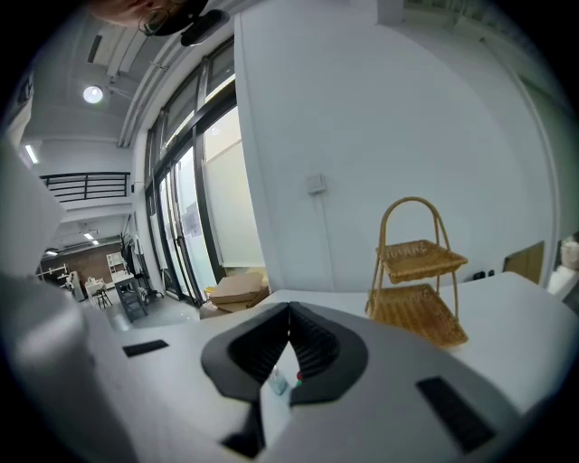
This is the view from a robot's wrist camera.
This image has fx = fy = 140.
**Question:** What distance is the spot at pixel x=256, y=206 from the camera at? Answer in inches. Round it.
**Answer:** 29 in.

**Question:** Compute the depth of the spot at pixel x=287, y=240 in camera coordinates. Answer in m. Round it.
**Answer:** 0.72 m.

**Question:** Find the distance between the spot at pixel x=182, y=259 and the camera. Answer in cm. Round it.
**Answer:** 181 cm.

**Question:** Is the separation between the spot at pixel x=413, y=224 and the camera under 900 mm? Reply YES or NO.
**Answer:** YES.

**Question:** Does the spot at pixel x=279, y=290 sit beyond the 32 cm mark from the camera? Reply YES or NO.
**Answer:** YES.

